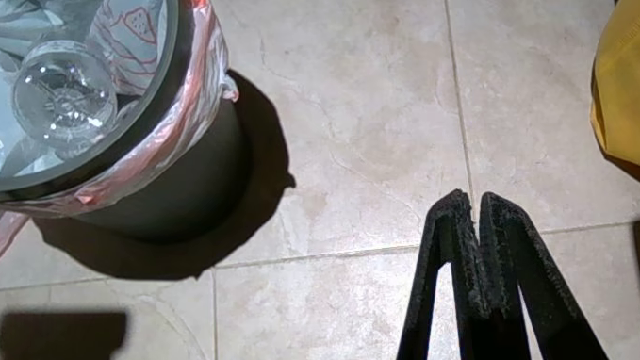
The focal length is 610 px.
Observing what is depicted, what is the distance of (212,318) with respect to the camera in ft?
2.304

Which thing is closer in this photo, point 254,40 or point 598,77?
point 598,77

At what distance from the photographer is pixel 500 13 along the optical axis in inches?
29.65

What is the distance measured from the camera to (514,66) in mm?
729

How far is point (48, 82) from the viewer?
0.486 meters

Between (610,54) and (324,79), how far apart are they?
339mm

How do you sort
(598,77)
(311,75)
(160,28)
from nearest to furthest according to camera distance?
(160,28), (598,77), (311,75)

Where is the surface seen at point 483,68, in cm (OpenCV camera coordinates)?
(20.1, -13.8, 73.6)

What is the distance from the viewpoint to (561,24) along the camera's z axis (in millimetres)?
734

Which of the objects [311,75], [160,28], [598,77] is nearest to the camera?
[160,28]

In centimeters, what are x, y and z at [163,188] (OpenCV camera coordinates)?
(-13.8, 0.9, 58.3)

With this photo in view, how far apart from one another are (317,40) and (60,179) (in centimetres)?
40.0

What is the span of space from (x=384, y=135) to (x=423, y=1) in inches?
7.29

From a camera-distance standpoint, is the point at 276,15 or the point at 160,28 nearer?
the point at 160,28

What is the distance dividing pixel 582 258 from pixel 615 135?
5.70 inches

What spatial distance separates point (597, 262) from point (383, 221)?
0.819 feet

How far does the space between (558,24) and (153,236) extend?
1.785 ft

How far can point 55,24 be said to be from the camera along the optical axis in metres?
0.603

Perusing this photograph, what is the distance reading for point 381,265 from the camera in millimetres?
683

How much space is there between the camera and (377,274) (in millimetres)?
681

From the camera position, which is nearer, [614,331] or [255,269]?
[614,331]

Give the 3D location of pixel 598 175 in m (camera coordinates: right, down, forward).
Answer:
(0.325, -0.007, 0.668)

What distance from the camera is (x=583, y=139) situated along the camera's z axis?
68.5 cm
